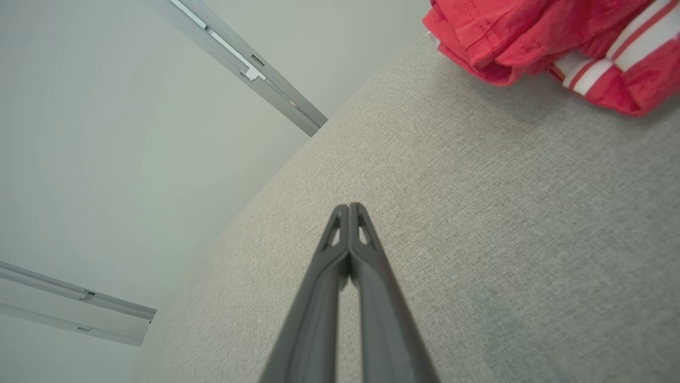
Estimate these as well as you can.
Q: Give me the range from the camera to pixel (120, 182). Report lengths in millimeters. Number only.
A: 712
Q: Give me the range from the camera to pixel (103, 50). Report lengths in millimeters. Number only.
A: 540
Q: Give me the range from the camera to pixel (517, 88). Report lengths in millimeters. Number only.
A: 185
